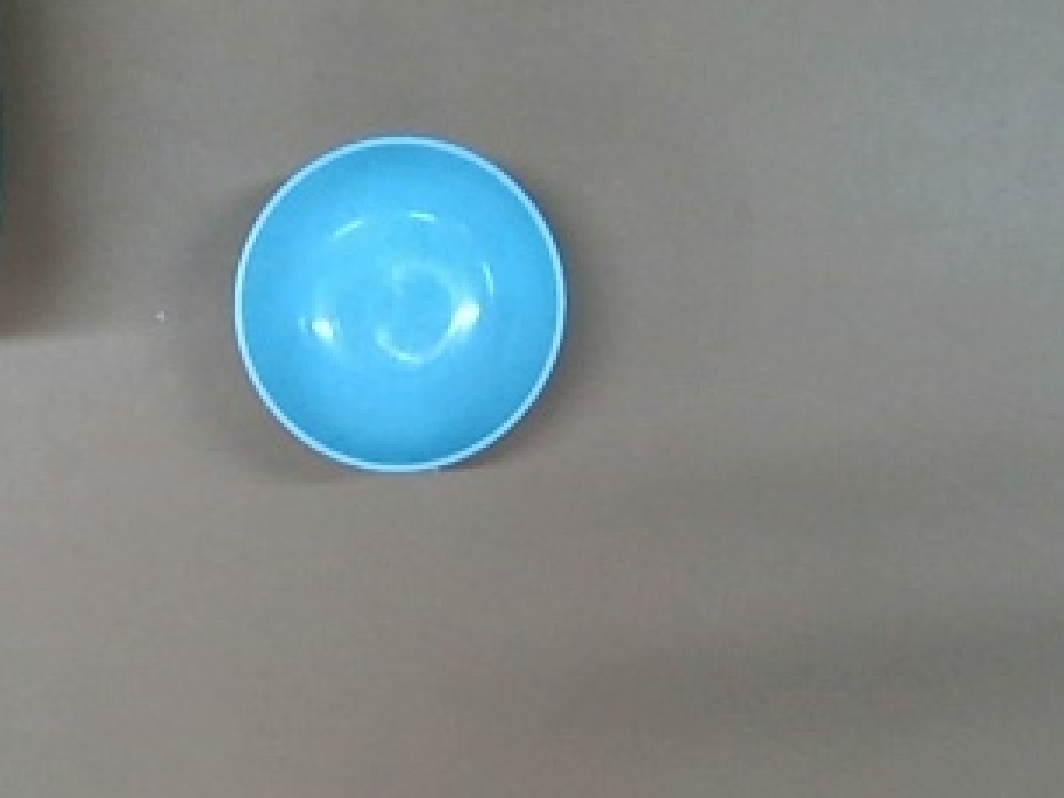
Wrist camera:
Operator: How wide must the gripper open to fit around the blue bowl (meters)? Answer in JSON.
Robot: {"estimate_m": 0.140}
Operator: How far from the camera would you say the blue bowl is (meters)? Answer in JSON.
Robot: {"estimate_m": 0.586}
